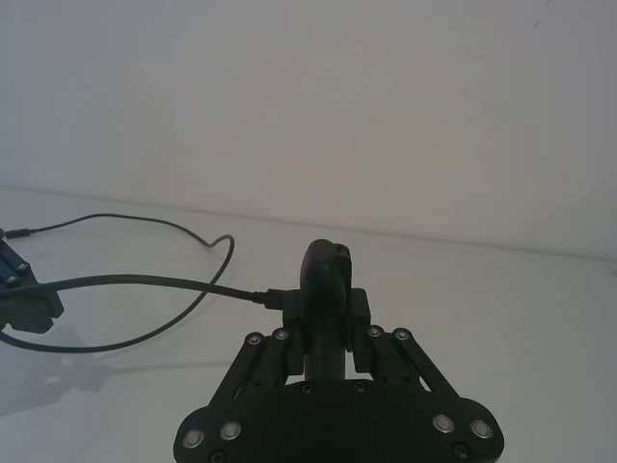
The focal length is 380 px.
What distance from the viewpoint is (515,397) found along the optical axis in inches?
11.18

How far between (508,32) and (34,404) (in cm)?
52.0

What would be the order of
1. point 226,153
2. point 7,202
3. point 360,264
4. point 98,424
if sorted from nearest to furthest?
1. point 98,424
2. point 360,264
3. point 226,153
4. point 7,202

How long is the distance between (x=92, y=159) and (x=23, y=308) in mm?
402

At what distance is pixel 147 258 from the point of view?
1.510 ft

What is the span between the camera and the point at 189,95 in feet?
1.58

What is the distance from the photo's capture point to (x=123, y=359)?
0.32 m

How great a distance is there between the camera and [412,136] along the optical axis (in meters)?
0.44

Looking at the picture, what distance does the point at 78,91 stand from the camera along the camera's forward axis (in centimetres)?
52.1

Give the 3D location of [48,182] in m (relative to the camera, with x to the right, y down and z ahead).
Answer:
(-0.432, -0.080, 0.626)

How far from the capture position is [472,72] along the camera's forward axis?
1.291 feet

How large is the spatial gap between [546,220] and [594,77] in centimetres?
16.2

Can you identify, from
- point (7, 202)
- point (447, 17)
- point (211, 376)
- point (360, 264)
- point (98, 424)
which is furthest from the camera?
point (7, 202)

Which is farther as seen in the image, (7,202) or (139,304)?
(7,202)

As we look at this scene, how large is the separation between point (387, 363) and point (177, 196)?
50.3cm

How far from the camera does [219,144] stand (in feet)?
1.66

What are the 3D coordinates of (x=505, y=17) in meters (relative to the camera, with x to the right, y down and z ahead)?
(0.190, -0.206, 0.364)

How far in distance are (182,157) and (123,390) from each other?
0.33 metres

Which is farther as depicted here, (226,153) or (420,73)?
(226,153)

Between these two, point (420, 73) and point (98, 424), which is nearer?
point (98, 424)

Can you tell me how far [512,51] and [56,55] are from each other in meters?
0.56

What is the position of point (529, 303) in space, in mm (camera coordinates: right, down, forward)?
(226, 74, 387)

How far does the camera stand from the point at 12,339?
0.33 m
